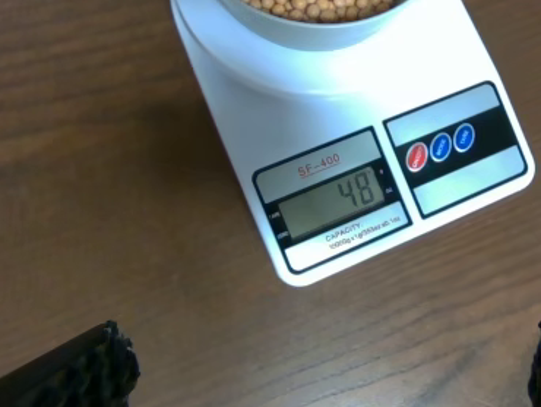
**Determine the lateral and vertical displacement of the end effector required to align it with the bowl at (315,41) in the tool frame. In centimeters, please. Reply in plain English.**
Roughly 0.9cm left and 4.0cm up.

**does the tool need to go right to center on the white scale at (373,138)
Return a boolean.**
True

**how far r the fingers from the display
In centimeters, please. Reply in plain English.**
15.0cm.

